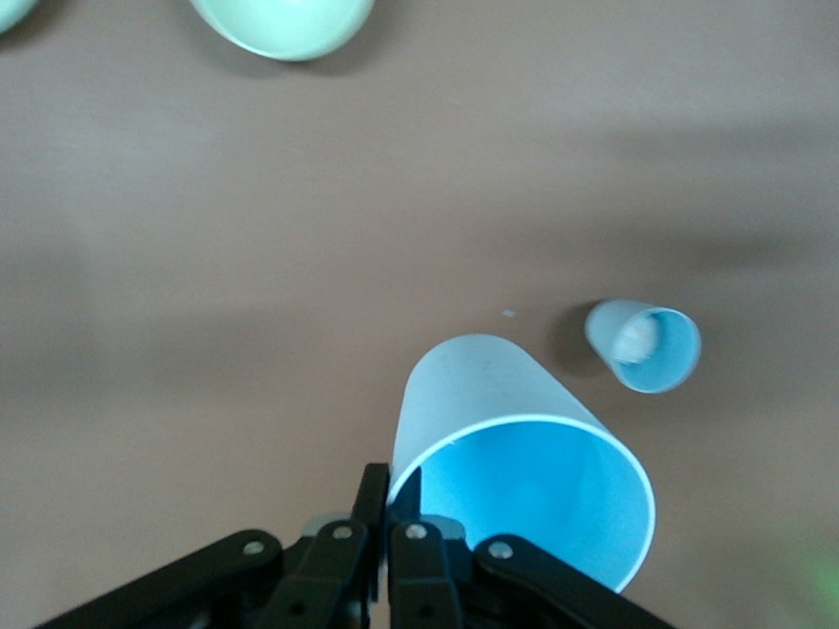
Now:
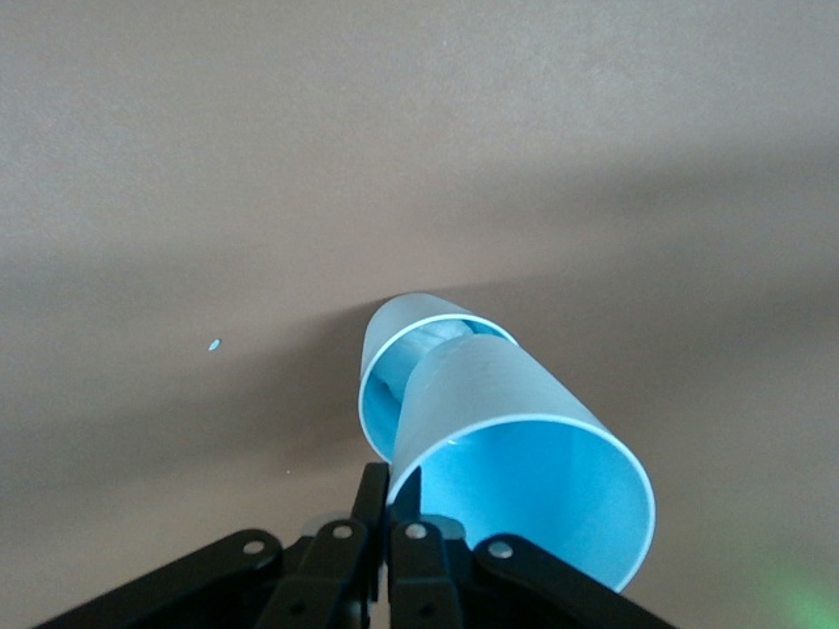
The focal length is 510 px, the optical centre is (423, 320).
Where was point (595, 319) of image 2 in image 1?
[719, 327]
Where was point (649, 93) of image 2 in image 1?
[770, 202]
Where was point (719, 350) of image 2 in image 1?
[792, 358]
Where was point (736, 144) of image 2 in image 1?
[818, 235]
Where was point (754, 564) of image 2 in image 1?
[799, 511]
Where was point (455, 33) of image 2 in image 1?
[670, 163]
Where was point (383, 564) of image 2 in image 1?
on the gripper
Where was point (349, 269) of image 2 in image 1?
[590, 280]
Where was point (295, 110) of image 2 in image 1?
[583, 195]
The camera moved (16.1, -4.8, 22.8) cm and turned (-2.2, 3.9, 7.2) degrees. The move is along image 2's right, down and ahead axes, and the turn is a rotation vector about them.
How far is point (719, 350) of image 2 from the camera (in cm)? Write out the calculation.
Match in image 1: (792, 358)
Lens distortion: small
Corrected for the turn = (792, 358) rotated by (2.2, -3.9, -7.2) degrees = (742, 295)
Shift in y = 295 − 350 = -55 px
Pixels from centre = 295 − 320 = -25 px
Depth = (focal length × move down − pixels from centre × move ahead) / shift = (510 × (-4.8) − (-25) × 22.8) / (-55) = (-2448 − (-570)) / (-55) = -1878 / (-55) = 34.1 cm
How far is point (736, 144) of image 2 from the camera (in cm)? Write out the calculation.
Match in image 1: (818, 235)
Lens distortion: small
Corrected for the turn = (818, 235) rotated by (2.2, -3.9, -7.2) degrees = (754, 174)
Shift in y = 174 − 144 = 30 px
Pixels from centre = 174 − 320 = -146 px
Depth = (focal length × move down − pixels from centre × move ahead) / shift = (510 × (-4.8) − (-146) × 22.8) / 30 = (-2448 − (-3328.8)) / 30 = 880.8 / 30 = 29.4 cm
